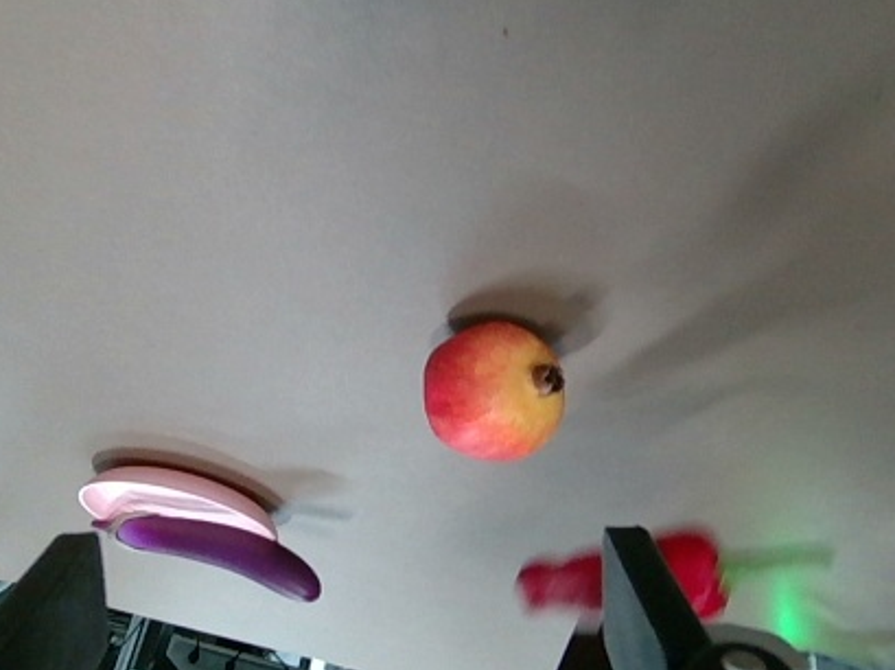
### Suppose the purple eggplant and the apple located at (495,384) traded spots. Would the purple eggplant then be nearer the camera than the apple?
yes

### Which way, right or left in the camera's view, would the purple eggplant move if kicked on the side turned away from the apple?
right

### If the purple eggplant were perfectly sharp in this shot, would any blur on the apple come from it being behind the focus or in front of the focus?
in front of the focus

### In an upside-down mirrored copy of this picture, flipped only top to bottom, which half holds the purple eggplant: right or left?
left

